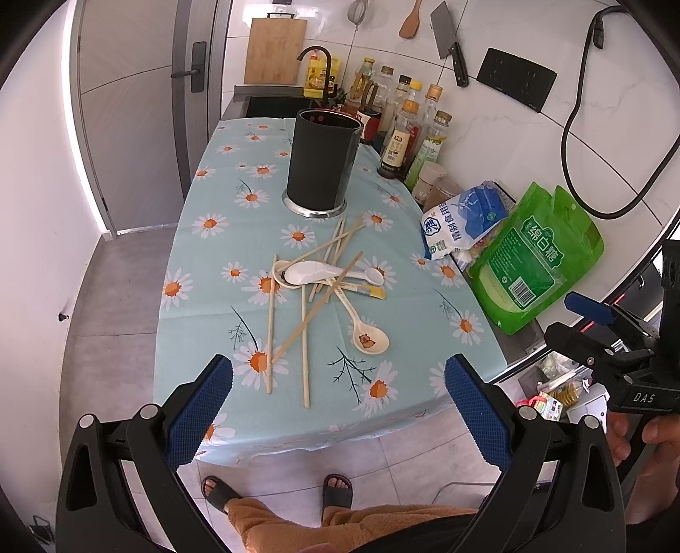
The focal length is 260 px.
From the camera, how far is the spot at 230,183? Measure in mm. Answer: 459
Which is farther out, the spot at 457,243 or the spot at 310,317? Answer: spot at 457,243
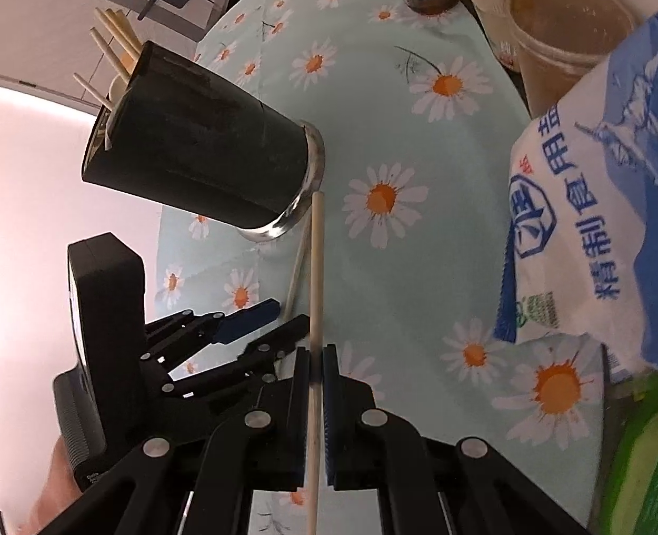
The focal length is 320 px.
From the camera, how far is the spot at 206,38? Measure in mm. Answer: 532
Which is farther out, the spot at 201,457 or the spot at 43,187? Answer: spot at 43,187
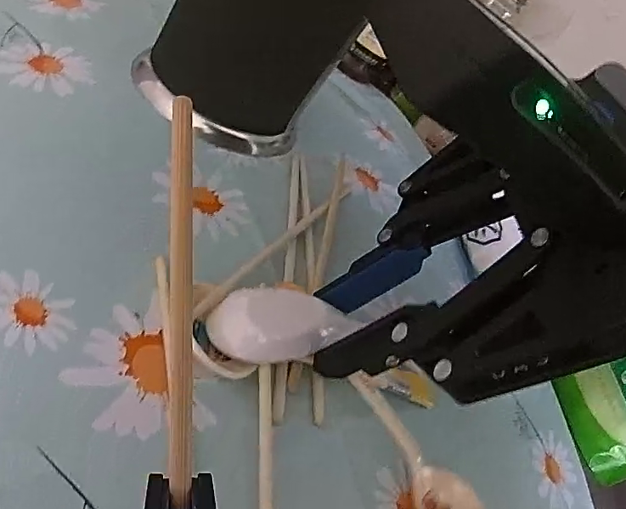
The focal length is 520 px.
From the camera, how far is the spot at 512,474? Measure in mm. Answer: 289
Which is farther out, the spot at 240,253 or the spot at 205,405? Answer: spot at 240,253
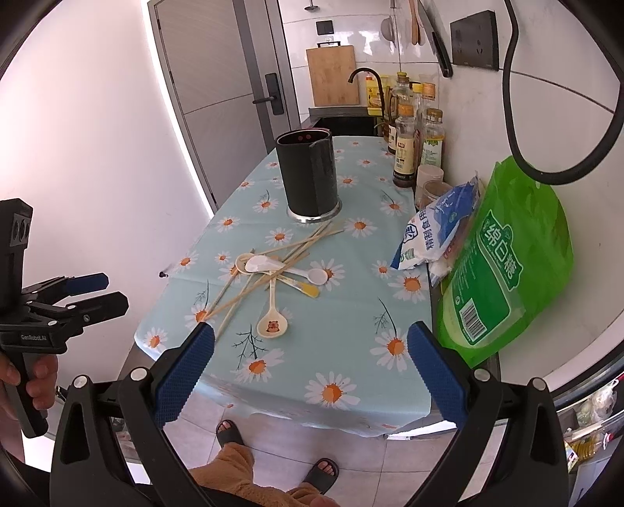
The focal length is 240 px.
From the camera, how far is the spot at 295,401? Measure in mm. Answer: 247
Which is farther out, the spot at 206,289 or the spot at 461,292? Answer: spot at 206,289
